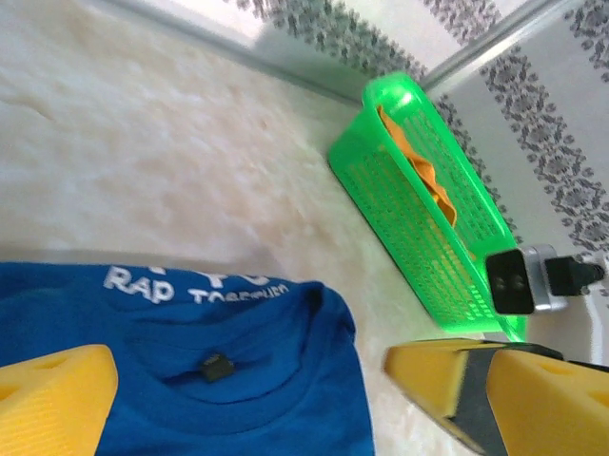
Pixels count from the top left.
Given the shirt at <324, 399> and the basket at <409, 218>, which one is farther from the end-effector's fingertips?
the basket
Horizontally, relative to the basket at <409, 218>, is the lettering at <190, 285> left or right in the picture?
left
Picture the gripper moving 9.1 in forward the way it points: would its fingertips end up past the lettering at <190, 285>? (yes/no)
yes
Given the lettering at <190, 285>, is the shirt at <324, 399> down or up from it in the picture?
down
